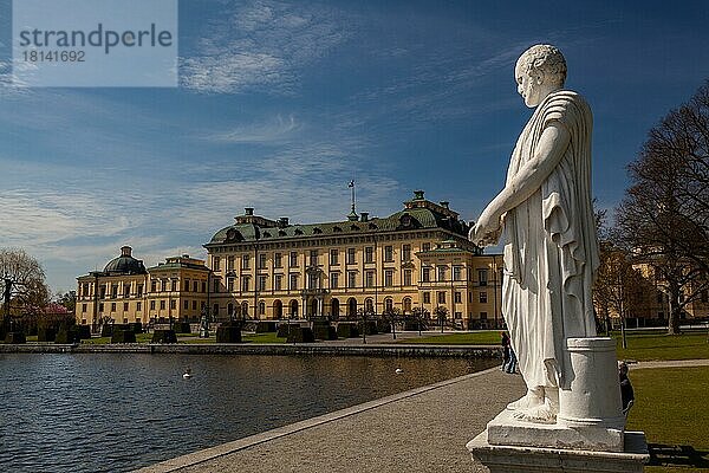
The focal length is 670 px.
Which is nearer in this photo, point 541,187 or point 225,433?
point 541,187

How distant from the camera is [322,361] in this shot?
33938 mm

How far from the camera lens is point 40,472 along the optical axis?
11297 millimetres

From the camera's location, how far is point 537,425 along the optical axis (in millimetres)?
4105

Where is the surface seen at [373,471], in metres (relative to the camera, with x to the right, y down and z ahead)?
(0.23, 2.79, 8.01)

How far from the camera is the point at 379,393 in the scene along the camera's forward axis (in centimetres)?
2000

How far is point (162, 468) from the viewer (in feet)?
27.5

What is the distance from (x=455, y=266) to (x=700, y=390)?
63.6m

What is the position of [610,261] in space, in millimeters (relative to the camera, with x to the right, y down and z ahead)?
(15032, 1493, 39562)

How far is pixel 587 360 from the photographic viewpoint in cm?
399

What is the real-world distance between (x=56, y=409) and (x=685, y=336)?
117 ft

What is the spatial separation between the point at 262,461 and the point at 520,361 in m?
5.18

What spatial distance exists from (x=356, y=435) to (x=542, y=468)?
6.86 meters

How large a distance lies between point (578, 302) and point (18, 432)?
14.8 m

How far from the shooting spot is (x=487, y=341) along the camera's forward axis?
4253cm

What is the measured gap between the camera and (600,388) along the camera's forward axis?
396cm

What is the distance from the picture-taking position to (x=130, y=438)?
46.0ft

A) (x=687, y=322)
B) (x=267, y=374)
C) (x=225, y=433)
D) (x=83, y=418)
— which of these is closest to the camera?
(x=225, y=433)

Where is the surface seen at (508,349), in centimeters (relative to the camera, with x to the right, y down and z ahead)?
(529, 387, 2311)

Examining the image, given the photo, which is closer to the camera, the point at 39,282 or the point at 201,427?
the point at 201,427

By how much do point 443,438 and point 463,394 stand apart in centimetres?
628

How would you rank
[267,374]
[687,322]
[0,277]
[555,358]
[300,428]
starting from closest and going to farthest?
[555,358], [300,428], [267,374], [0,277], [687,322]
